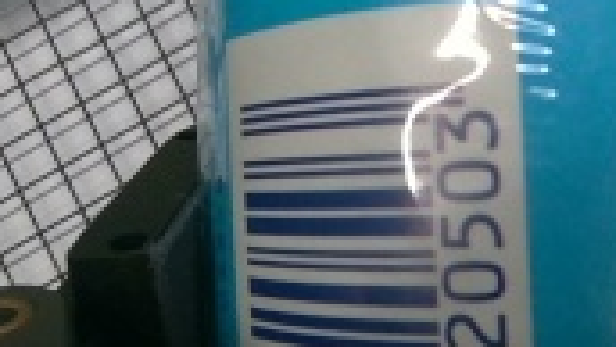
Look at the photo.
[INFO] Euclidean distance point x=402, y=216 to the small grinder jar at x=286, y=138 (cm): no small grinder jar visible
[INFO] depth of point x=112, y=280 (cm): 7.9
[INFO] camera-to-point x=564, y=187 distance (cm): 6.0
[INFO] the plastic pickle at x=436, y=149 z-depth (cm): not in this picture
